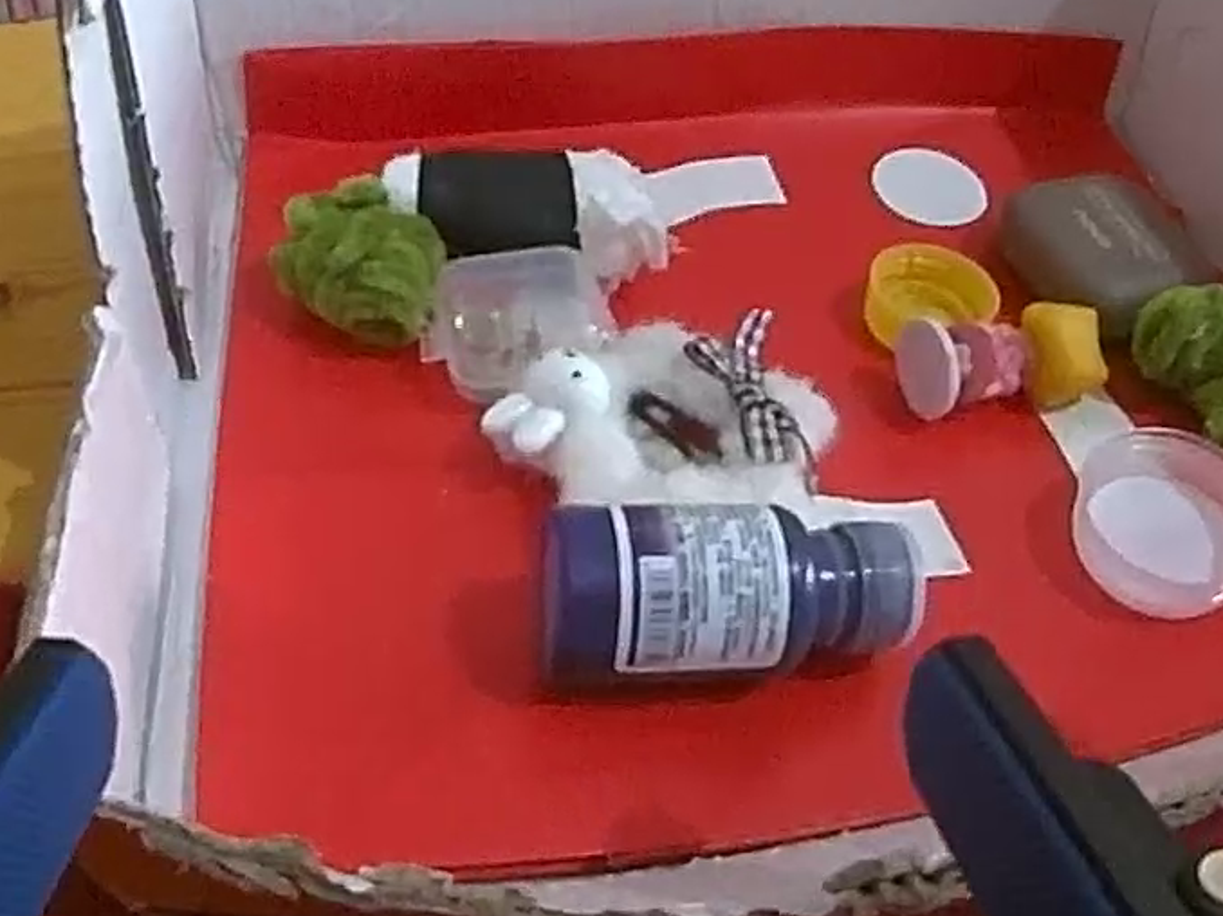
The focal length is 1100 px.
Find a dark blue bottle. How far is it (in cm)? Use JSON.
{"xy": [724, 597], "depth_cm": 14.8}
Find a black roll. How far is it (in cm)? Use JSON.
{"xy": [495, 192], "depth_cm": 23.0}
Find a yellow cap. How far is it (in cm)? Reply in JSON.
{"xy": [929, 289], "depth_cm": 23.1}
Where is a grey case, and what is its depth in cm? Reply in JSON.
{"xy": [1101, 235], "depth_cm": 23.1}
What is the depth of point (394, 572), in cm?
18.1
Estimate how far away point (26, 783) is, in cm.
8.5
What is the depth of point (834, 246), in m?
0.255
